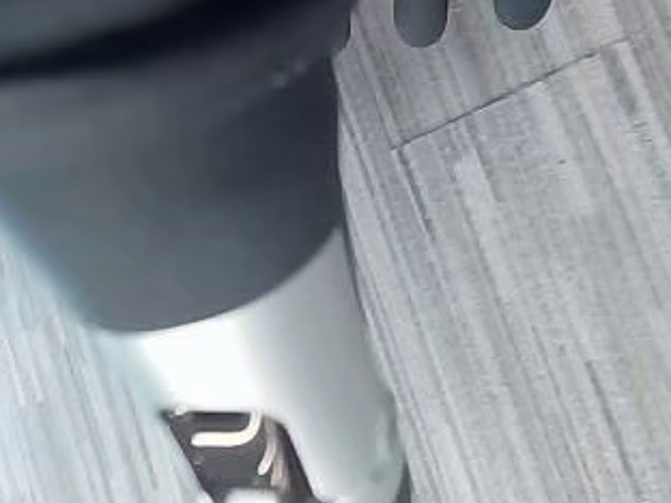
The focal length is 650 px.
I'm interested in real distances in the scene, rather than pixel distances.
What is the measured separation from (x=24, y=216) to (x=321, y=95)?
26mm

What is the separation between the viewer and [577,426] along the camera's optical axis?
2.377 feet

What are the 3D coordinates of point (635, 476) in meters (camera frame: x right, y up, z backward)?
(0.308, -0.229, -0.689)

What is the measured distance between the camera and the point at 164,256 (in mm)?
53

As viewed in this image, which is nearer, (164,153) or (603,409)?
(164,153)

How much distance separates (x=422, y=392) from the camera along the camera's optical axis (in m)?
0.875

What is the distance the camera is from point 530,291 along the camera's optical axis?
724 mm

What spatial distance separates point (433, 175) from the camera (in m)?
0.778

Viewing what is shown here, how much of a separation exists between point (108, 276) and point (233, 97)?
0.018 metres

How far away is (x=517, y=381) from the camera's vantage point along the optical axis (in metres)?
0.765

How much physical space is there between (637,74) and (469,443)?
1.613ft

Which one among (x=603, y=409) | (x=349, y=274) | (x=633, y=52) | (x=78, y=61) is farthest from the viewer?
(x=603, y=409)

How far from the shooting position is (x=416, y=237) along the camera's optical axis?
82.1 centimetres

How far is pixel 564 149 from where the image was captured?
0.653 m

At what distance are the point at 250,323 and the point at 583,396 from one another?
0.720 m

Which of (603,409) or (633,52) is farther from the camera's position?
(603,409)

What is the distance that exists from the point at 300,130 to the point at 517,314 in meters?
0.724

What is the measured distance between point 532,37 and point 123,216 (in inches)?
26.31

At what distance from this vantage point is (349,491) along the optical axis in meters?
0.070

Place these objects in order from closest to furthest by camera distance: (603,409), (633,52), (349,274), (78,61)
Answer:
(78,61), (349,274), (633,52), (603,409)

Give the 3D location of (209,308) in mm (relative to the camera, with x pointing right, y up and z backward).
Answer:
(-11, -5, -57)

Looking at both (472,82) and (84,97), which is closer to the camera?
(84,97)

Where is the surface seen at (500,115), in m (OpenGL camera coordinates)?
(0.180, 0.150, -0.694)
